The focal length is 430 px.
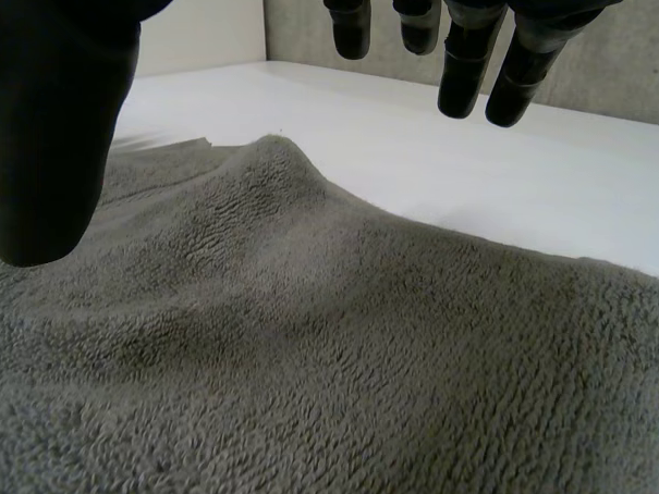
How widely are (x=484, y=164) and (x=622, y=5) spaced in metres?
0.30

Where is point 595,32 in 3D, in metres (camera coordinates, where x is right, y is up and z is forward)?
(0.316, 0.256, 0.507)

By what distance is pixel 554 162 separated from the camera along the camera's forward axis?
1.229 ft

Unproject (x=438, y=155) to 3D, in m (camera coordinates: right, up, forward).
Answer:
(0.097, 0.082, 0.382)

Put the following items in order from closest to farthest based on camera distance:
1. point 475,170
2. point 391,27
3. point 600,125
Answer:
point 475,170, point 600,125, point 391,27

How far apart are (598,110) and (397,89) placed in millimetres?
264

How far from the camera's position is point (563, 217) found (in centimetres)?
28.7

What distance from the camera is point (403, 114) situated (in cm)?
50.4

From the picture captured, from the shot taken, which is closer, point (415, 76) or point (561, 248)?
point (561, 248)

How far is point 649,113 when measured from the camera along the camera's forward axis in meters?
0.50

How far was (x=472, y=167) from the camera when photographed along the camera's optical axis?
35.9cm

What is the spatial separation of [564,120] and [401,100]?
0.20 meters

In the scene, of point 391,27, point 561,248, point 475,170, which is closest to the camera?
point 561,248

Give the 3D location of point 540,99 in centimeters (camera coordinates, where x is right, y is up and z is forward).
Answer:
(28.5, 19.9, 57.6)

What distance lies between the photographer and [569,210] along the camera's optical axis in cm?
29.5

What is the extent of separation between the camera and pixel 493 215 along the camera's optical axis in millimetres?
284

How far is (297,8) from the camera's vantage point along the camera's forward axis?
806 mm

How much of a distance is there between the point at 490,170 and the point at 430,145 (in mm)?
72

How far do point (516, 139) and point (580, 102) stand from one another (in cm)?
18.9

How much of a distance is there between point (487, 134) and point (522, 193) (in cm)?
14.9

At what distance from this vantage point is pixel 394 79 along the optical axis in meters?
0.71

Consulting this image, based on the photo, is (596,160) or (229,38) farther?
(229,38)

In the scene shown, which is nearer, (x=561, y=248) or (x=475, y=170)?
(x=561, y=248)
